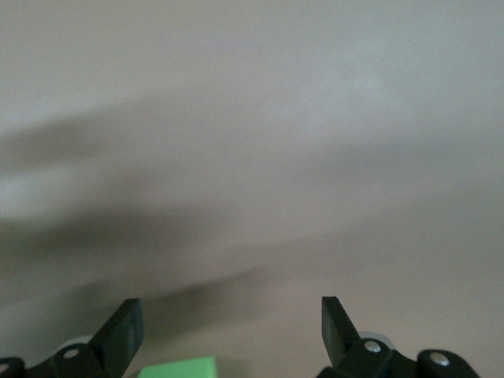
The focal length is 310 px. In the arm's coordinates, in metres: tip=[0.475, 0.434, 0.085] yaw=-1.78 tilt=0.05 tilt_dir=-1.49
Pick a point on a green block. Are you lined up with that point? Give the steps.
Green block: at (207, 365)
Where the gripper would land: (234, 252)
Error right in the image ≈ -0.024 m
Error up in the image ≈ -0.097 m
Image right, in the arm's axes = (cos(yaw), sin(yaw)) = (cos(-1.78), sin(-1.78)) = (-0.208, -0.978)
Image up, in the arm's axes = (-sin(yaw), cos(yaw)) = (0.978, -0.208)
Move = error right × image right + error up × image up = -0.024 × (-0.208, -0.978) + (-0.097) × (0.978, -0.208) = (-0.090, 0.044) m
Goal = tip + move = (0.475, 0.434) + (-0.090, 0.044) = (0.385, 0.478) m
Length of the move = √((-0.090)² + 0.044²) = 0.100 m
Lined up (within 0.02 m)? 0.100 ≥ 0.02, so no
